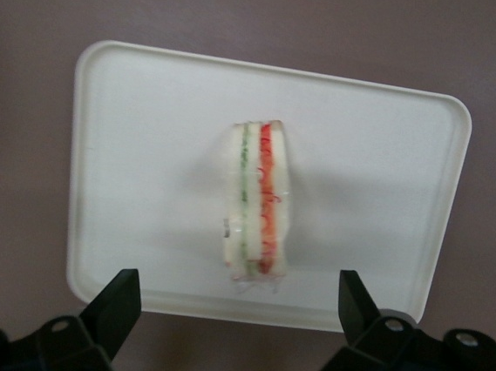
How about the tray, does it exceed 14 cm across? (Y/N) -> Y.
How long do you think the tray is, in centimeters? -> Around 39.1 cm long.
